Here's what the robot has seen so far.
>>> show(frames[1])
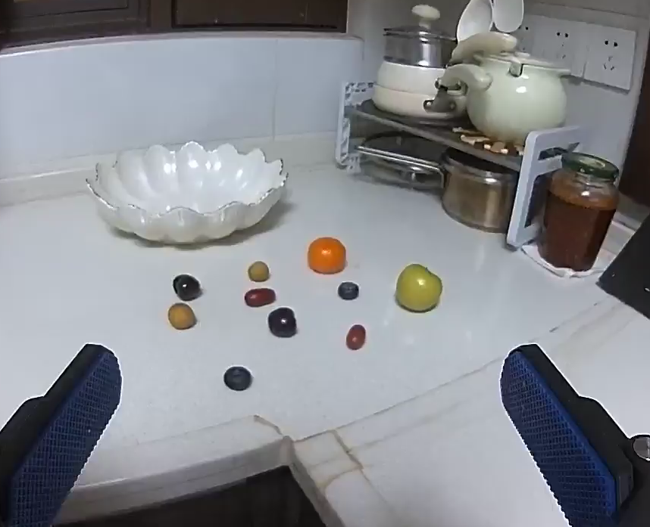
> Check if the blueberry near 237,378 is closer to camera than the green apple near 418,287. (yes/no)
Yes.
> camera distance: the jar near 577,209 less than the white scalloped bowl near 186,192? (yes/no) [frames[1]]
Yes.
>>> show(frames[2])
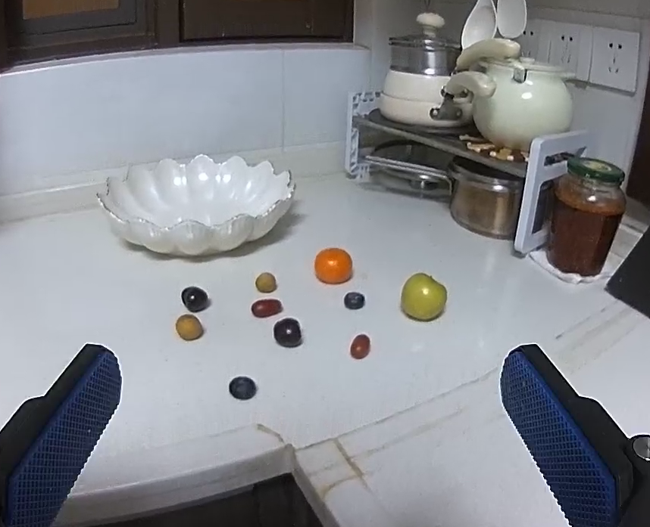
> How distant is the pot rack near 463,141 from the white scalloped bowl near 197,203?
42.7cm.
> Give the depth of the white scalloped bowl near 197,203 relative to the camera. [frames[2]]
72.4cm.
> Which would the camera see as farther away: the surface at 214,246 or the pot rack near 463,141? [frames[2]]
The pot rack near 463,141.
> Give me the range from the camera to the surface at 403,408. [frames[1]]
36.2cm.
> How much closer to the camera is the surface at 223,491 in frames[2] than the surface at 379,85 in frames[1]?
41.6cm.
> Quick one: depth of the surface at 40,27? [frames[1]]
64.5cm.
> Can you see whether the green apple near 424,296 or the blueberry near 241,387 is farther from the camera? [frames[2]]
The green apple.
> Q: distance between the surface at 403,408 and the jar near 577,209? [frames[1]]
34.9cm.
